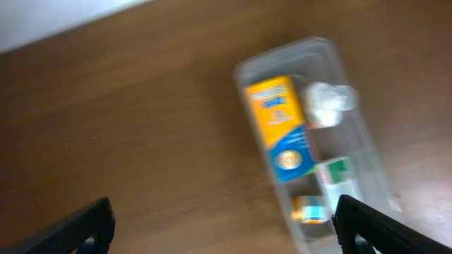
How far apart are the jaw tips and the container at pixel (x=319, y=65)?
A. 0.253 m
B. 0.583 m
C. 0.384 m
C
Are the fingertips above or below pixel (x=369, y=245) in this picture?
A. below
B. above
B
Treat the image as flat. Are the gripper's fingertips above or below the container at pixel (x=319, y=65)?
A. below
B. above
A
